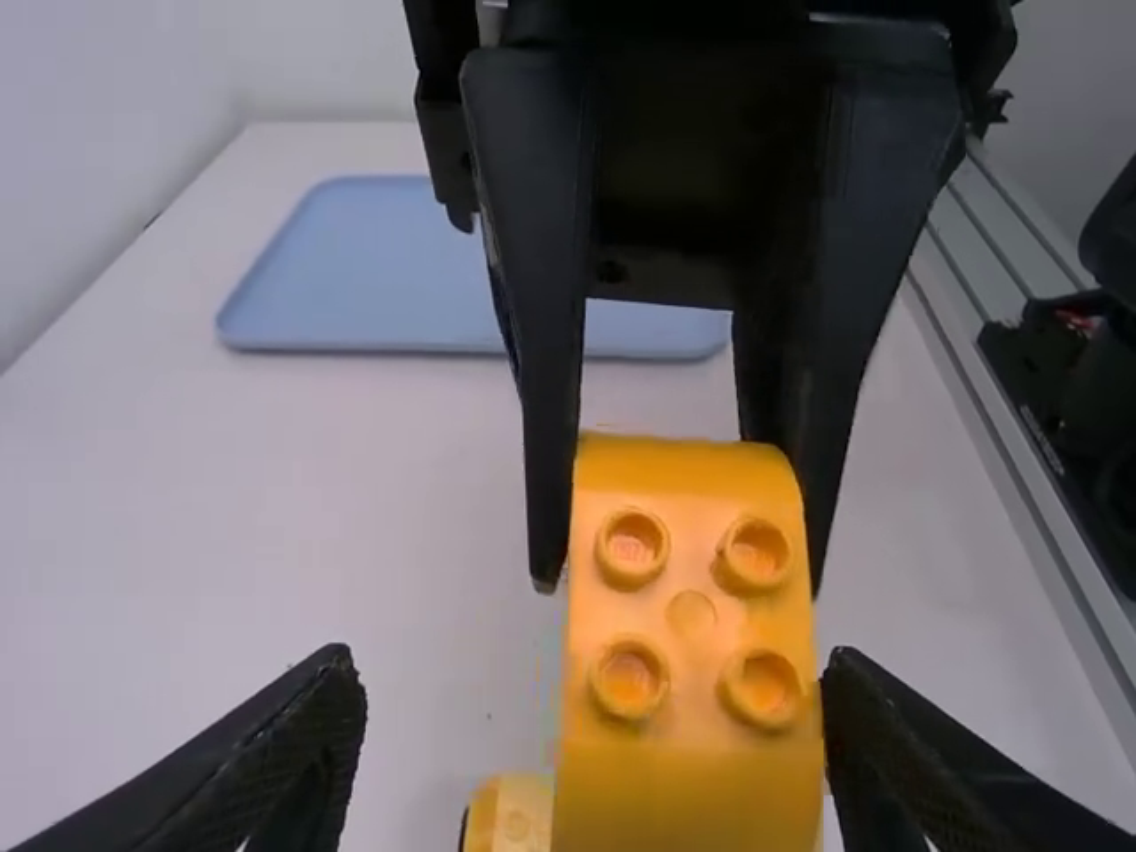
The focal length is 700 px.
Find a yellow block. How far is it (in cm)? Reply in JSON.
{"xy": [693, 749], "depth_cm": 7.9}
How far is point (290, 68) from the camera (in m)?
0.78
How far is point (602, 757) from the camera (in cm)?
7.9
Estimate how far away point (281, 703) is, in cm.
7.3
